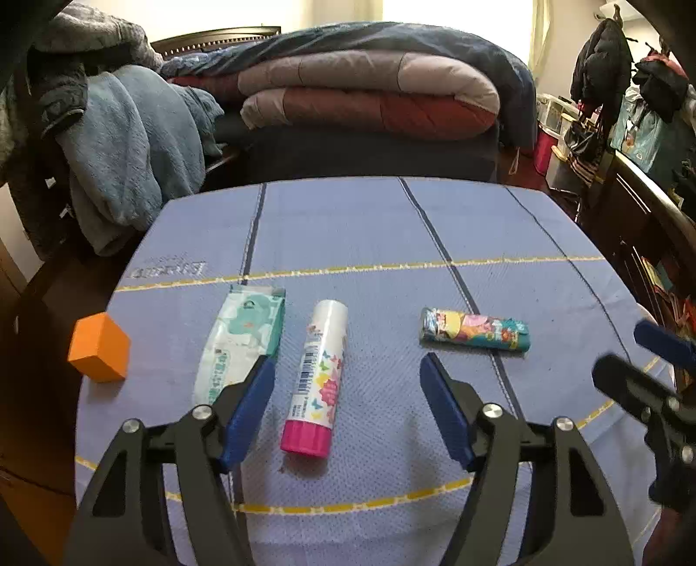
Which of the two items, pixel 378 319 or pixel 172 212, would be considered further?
pixel 172 212

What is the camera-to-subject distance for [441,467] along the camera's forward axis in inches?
4.35

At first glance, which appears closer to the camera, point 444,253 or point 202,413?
point 202,413

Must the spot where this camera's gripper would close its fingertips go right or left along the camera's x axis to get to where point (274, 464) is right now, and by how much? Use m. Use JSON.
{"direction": "left", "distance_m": 0.038}

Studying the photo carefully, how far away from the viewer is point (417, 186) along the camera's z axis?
0.30 meters

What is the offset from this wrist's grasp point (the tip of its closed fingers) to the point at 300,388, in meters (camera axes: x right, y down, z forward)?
(-0.023, 0.013, -0.010)

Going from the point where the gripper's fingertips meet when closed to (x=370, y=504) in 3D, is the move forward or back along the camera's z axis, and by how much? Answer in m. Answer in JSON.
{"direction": "back", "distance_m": 0.031}

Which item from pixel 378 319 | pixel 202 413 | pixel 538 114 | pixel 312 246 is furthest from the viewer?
pixel 538 114

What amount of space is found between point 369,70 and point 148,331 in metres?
0.50

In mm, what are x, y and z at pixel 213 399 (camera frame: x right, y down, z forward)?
(-72, 58, 120)

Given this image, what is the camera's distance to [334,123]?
17.67 inches

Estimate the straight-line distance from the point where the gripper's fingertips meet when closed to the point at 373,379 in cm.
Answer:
2.7

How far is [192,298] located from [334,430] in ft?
0.46

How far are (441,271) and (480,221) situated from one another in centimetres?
10.3

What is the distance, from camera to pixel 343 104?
0.41 metres

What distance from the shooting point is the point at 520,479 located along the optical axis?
0.10 m

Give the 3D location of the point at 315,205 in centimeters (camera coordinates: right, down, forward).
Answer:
(-3.4, -8.4, 26.1)

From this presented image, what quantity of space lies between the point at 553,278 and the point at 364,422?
221 millimetres

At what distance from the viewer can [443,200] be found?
10.94 inches

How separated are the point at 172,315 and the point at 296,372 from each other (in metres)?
0.11

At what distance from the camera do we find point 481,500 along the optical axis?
4.0 centimetres

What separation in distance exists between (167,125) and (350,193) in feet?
1.28

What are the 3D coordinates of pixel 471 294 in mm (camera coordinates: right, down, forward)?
(93, 4, 188)

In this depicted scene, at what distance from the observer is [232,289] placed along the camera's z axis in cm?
17.3

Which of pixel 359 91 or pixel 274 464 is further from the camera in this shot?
pixel 359 91

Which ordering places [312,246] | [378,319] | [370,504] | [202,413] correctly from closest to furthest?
[202,413] < [370,504] < [378,319] < [312,246]

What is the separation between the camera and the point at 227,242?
0.729ft
